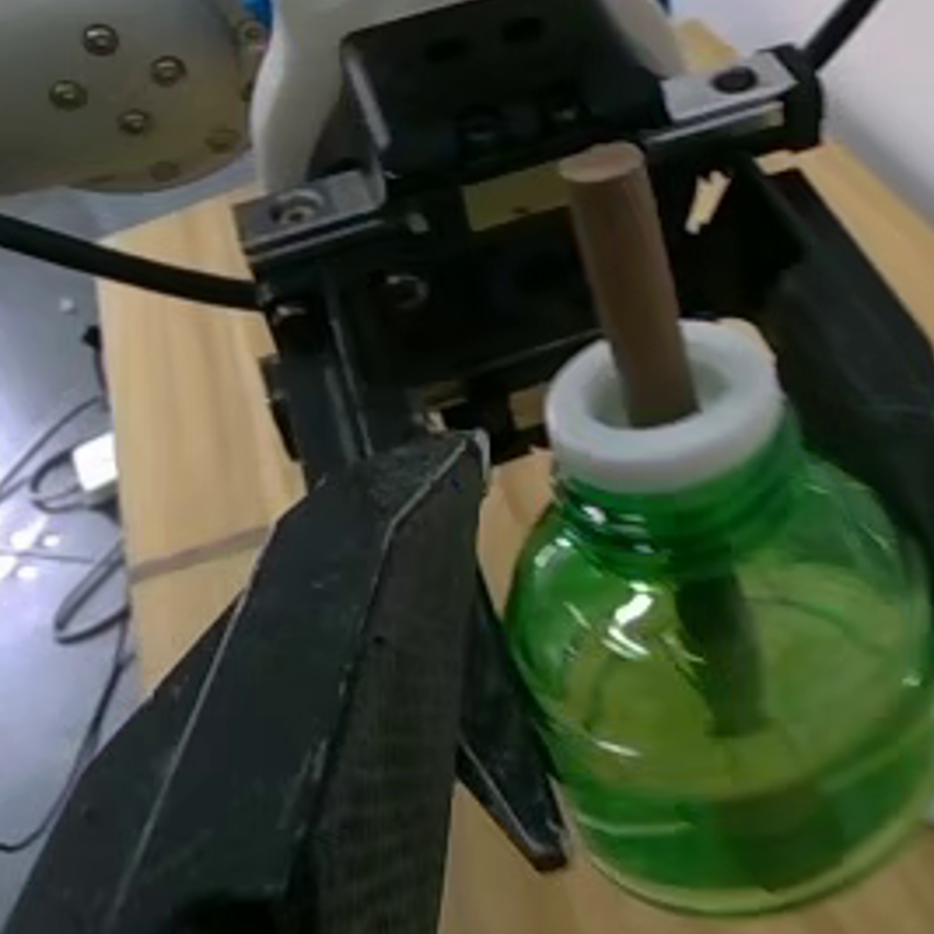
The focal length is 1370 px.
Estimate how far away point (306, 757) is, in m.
0.063
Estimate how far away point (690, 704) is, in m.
0.124
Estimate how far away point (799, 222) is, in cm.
18.0
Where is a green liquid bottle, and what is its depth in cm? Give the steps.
Location: (718, 624)
Endpoints: (529, 686), (914, 549)
Apparent size = sqrt((914 - 529)**2 + (686 - 549)**2) = 409 px
Actual size ~ 3.9 cm
Distance = focal length * actual size / apparent size = 1370 * 3.9 / 409 = 13.1 cm
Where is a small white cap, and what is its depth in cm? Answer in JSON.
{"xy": [599, 449], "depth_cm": 12.1}
